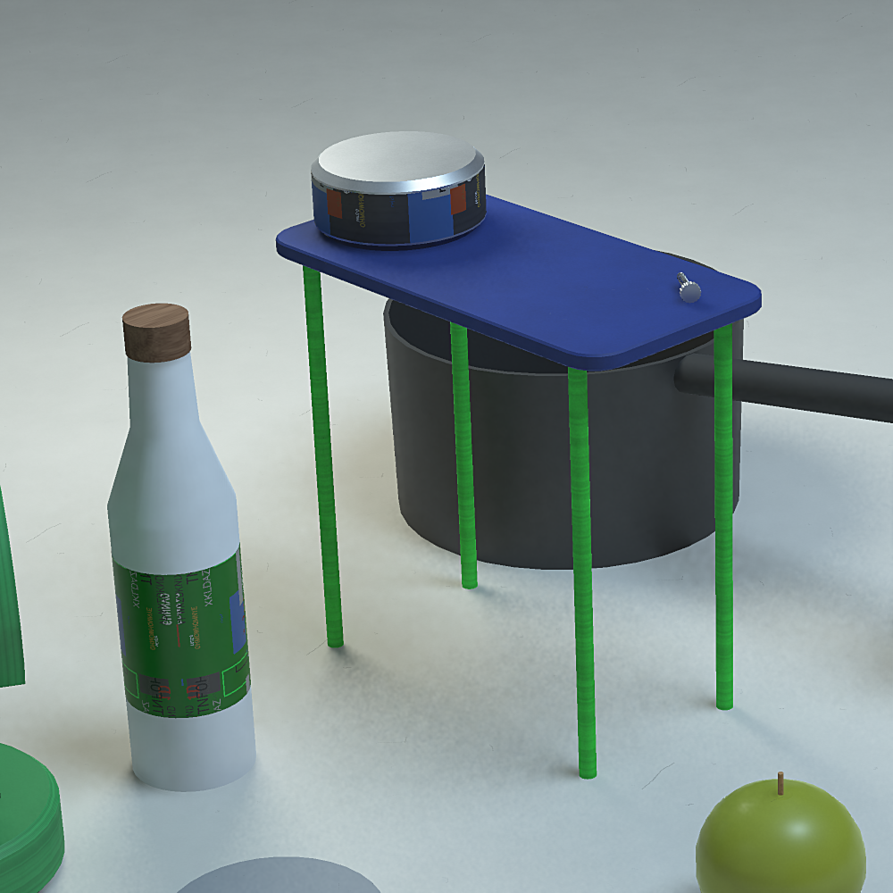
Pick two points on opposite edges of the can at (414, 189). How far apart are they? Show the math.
True size: about 8.4 cm
Opposite edges: (312, 194), (485, 187)
Size in the image = sqrt((485 - 312)^2 + (194 - 187)^2) = 173 px
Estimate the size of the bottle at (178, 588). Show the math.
True size: about 23.6 cm
Opposite edges: (153, 303), (197, 791)
Size in the image = sqrt((197 - 153)^2 + (791 - 303)^2) = 490 px
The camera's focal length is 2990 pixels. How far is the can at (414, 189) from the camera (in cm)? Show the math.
Depth = focal length * true size / size in the image = 2990 * 8.4 / 173 = 145.2 cm
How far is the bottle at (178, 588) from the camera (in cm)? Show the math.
Depth = focal length * true size / size in the image = 2990 * 23.6 / 490 = 144.0 cm
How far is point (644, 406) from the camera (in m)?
1.58
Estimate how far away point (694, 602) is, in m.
1.57
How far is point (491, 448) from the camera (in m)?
1.59
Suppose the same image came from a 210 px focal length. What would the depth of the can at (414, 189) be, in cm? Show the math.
Depth = focal length * true size / size in the image = 210 * 8.4 / 173 = 10.2 cm
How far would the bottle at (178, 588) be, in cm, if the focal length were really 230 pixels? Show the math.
Depth = focal length * true size / size in the image = 230 * 23.6 / 490 = 11.1 cm
